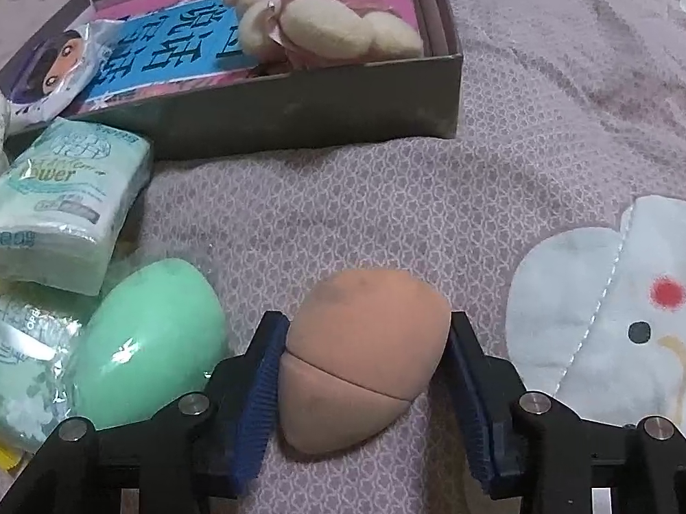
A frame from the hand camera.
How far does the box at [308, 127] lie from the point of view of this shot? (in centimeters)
Looks like 15.4 cm.
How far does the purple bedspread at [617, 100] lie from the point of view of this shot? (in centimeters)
Looks like 17.8 cm.
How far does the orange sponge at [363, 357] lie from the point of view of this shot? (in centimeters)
Looks like 9.4 cm.
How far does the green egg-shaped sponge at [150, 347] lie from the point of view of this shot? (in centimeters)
Looks like 9.2 cm.
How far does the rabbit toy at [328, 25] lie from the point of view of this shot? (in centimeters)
Looks like 12.3 cm.
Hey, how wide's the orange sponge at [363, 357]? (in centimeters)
Looks like 3.7 cm.
